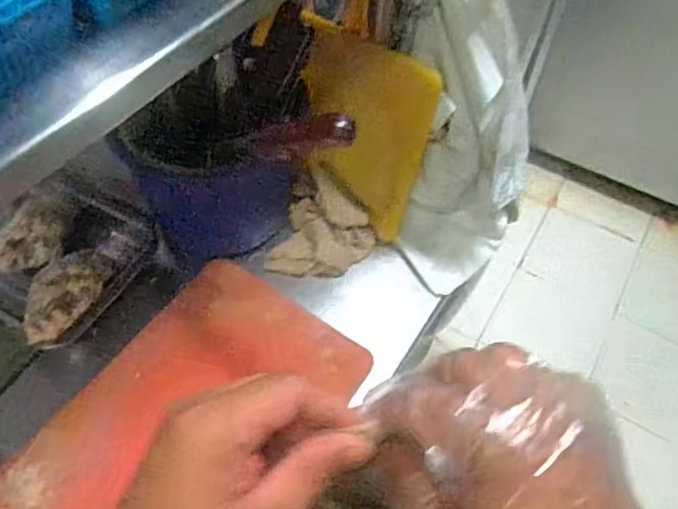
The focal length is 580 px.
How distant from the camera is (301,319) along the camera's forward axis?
2.179 ft

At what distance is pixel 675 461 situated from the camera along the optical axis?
1.417 meters

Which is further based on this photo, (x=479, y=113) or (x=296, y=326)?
(x=296, y=326)

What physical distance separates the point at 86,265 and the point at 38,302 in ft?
0.197

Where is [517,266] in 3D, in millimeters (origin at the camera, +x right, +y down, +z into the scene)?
(516, 35, 1677)

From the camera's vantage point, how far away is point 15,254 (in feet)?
2.131

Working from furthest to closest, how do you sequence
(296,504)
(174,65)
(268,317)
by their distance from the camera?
(268,317)
(174,65)
(296,504)

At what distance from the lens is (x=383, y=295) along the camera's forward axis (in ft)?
2.332

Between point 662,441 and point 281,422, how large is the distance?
152.2 cm

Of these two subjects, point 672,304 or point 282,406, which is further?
point 672,304

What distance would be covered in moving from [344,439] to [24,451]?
45.8 cm

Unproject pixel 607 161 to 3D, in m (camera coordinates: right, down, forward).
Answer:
(0.898, -0.309, 1.943)

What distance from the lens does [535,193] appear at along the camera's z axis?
1764mm

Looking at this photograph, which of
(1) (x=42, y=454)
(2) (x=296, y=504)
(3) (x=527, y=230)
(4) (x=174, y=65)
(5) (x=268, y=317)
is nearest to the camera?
(2) (x=296, y=504)

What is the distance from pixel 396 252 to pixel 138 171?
0.321 m

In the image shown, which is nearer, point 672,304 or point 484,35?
point 484,35

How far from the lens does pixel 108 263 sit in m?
0.641

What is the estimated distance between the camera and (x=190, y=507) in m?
0.223

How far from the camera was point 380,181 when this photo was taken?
69.7 centimetres

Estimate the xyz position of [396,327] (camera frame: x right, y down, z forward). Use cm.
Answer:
(6.8, 8.7, 69.2)

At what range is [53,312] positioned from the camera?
0.595 meters

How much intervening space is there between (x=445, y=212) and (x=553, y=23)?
1.069 m

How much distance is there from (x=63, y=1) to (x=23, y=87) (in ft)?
0.159
